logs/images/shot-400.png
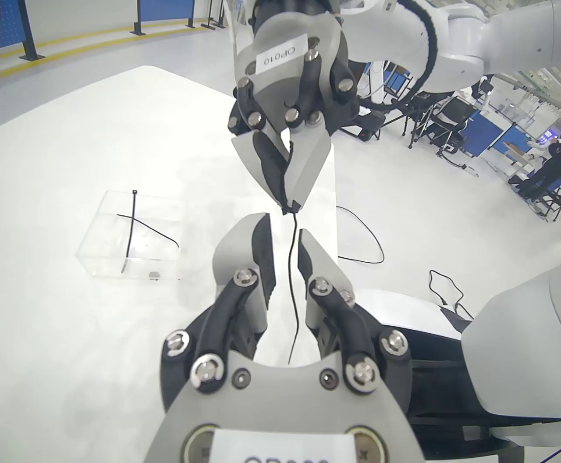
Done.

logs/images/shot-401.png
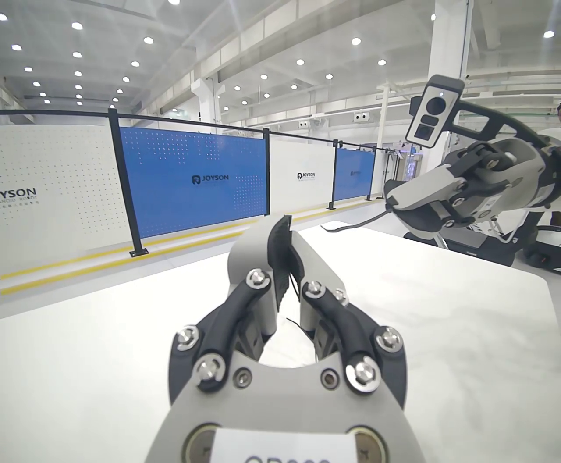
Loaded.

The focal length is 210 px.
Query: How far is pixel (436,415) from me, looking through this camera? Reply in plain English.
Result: Measured from the camera, pixel (436,415) is 183 millimeters away.
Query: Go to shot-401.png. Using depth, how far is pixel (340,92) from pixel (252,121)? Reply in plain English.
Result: Pixel (340,92) and pixel (252,121) sit about 2534 millimeters from each other.
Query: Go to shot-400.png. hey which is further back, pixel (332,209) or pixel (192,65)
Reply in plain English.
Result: Of pixel (332,209) and pixel (192,65), the one farther from the camera is pixel (192,65).
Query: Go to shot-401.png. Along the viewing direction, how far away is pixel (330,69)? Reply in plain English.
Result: From where the picture was taken, pixel (330,69) is about 4999 millimeters away.
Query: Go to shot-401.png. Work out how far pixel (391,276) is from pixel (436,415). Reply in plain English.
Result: The real-world distance between pixel (391,276) and pixel (436,415) is approximately 274 millimeters.
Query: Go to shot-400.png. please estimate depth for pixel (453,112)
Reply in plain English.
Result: Looking through the camera, pixel (453,112) is about 2746 millimeters away.
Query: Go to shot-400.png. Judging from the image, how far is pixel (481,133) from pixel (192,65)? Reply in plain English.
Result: A straight line from pixel (481,133) to pixel (192,65) would be 4222 millimeters long.
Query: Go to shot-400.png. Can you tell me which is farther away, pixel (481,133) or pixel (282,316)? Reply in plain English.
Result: Of pixel (481,133) and pixel (282,316), the camera is farther from pixel (481,133).
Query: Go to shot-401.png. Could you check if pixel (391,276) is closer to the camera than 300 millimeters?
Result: no
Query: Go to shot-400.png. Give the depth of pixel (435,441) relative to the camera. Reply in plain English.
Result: Pixel (435,441) lies at roughly 425 millimeters from the camera.
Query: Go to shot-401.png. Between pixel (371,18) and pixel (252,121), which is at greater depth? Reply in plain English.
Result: Between pixel (371,18) and pixel (252,121), the greater distance from the camera belongs to pixel (252,121).
